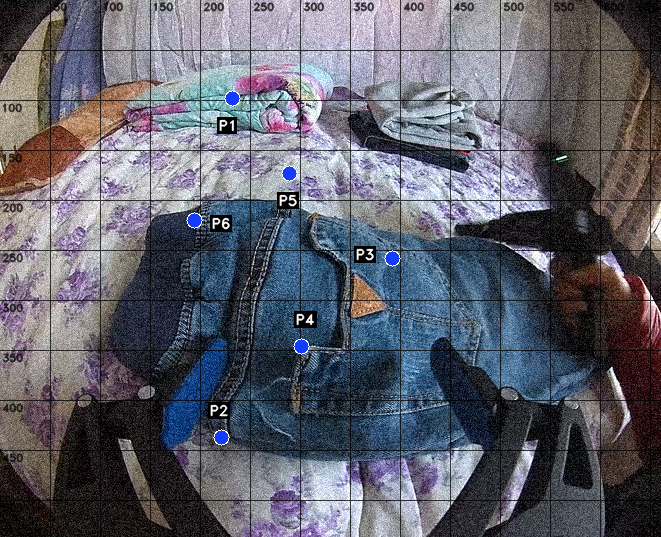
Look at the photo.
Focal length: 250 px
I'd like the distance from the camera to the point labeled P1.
It's roughly 378 millimetres from the lens.
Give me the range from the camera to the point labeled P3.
Roughly 157 millimetres from the viewpoint.
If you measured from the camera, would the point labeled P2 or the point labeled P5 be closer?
The point labeled P2 is nearer.
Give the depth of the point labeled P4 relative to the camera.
Close to 105 millimetres.
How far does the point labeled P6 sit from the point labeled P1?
My estimate is 397 millimetres.
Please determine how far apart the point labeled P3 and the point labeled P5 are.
approx 184 millimetres
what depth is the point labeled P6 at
It's roughly 137 millimetres from the lens.
